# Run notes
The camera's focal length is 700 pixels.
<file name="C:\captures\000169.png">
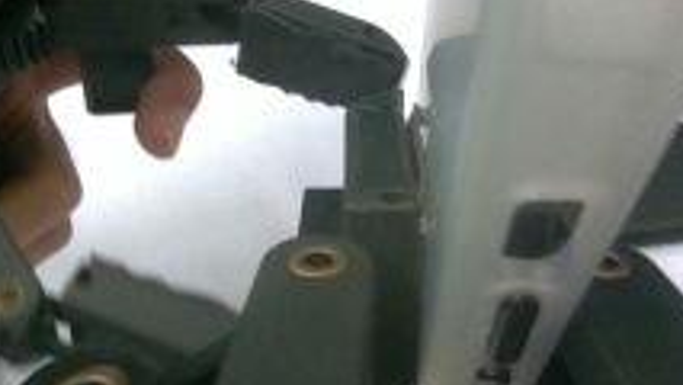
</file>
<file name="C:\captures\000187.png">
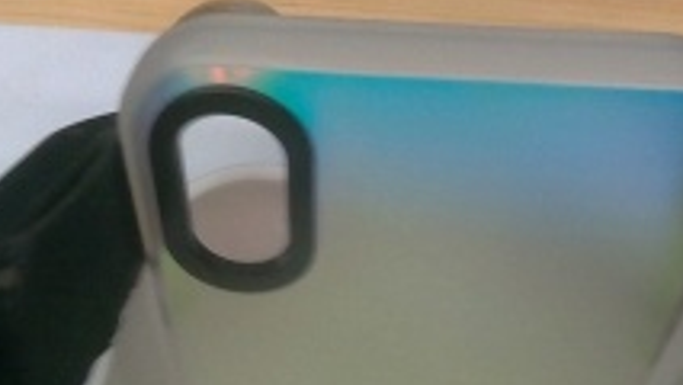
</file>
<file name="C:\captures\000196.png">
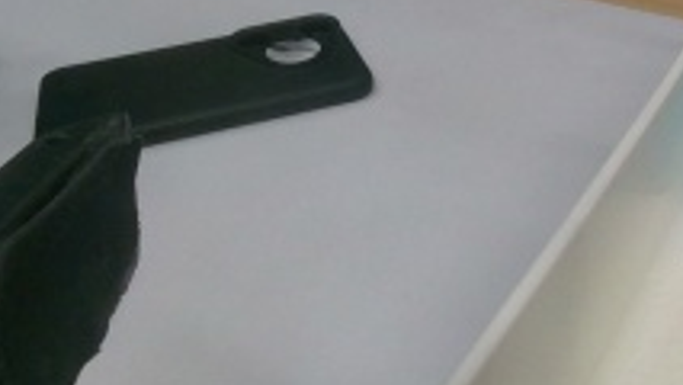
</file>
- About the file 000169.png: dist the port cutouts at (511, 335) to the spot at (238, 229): 28.0 cm
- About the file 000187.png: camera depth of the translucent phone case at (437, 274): 8.8 cm
